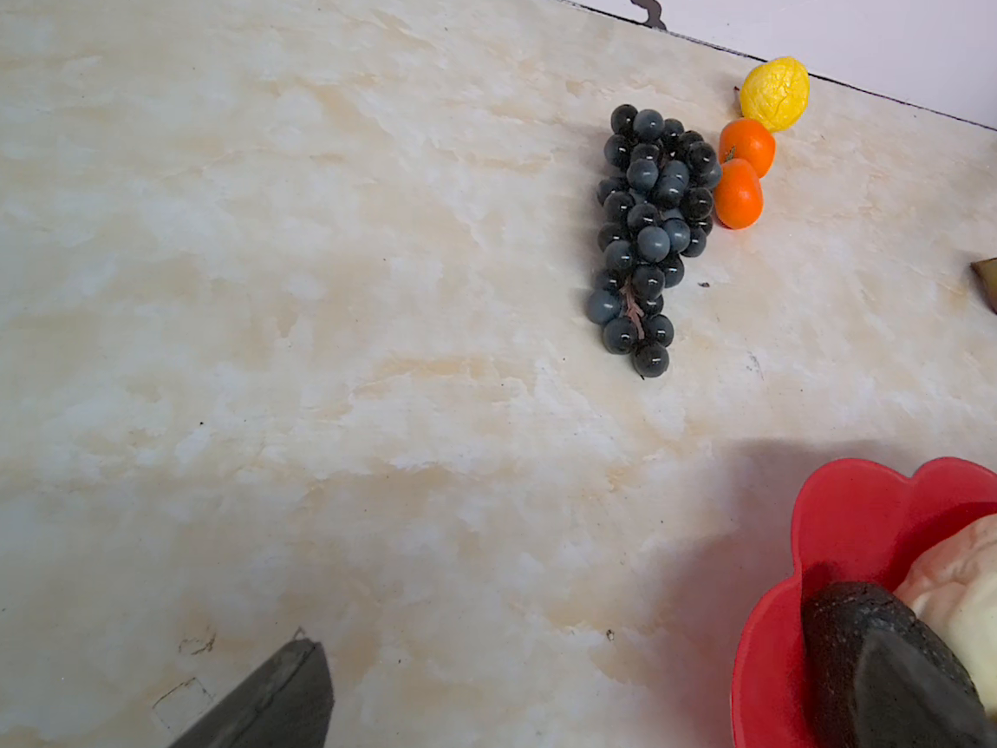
Query: Pushing the bowl seen at (x=869, y=519) rightward: does that bring it nearer the image centre?
Result: no
Query: Which gripper side, right or left, should face the avocado seen at (x=851, y=609) for a sideways push, as the camera sees it?
Result: right
